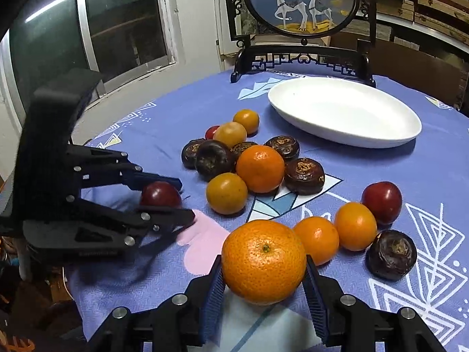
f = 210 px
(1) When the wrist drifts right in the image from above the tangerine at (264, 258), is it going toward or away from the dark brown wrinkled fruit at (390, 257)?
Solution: Toward.
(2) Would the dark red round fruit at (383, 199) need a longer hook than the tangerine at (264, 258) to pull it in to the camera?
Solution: Yes.
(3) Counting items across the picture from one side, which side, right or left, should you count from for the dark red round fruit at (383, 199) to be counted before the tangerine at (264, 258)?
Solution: Right.
